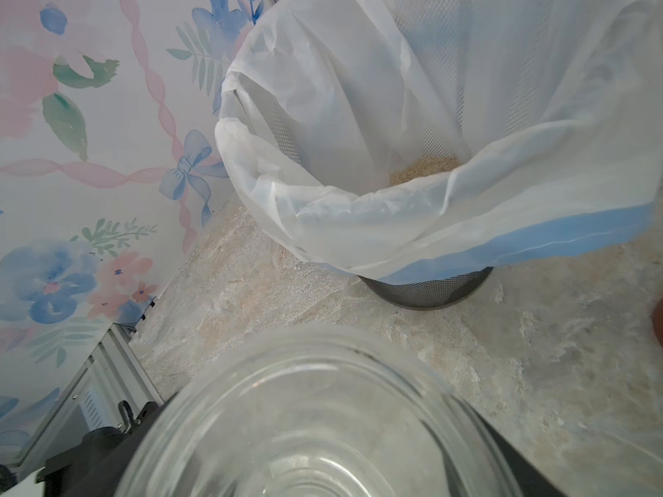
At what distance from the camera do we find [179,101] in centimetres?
52.5

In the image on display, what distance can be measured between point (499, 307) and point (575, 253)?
0.641ft

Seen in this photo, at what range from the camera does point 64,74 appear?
0.388m

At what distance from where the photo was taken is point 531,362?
0.989 feet

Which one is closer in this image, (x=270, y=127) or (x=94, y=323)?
(x=270, y=127)

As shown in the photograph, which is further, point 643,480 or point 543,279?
point 543,279

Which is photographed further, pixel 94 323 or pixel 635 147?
pixel 94 323

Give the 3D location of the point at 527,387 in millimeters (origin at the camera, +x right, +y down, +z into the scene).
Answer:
(201, 134, 294)

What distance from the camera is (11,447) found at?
49.9 cm

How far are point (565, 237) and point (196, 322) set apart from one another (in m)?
0.514

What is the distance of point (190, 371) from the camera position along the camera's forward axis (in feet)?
1.483

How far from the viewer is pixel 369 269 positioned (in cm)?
17.1

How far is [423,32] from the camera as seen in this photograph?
257 millimetres

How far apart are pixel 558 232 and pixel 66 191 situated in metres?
0.620

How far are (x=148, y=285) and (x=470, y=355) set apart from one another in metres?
0.624

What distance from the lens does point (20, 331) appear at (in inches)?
17.81

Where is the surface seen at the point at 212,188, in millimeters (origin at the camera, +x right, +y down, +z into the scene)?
(-279, -130, 640)
